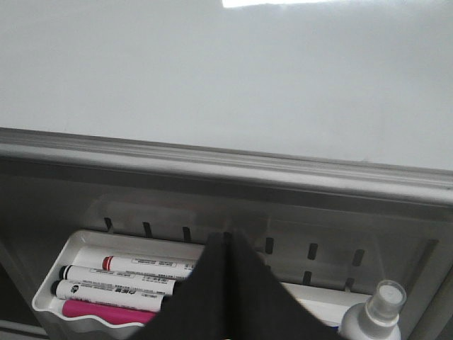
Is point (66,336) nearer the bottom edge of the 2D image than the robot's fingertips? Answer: yes
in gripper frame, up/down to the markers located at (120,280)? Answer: down: 0.141 meters
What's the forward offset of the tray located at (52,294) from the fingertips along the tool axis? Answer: 0.159 meters
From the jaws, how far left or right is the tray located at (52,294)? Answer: left: 0.159 meters
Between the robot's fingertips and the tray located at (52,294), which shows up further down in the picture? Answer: the tray located at (52,294)
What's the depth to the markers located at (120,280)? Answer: 0.318 meters
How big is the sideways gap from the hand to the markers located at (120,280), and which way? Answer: left: 0.098 meters
